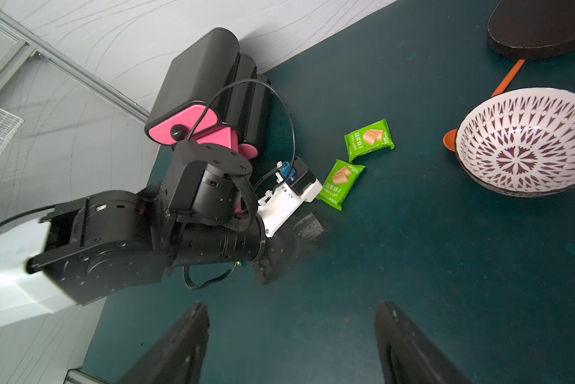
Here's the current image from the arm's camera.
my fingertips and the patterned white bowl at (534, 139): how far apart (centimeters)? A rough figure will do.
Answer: 34 cm
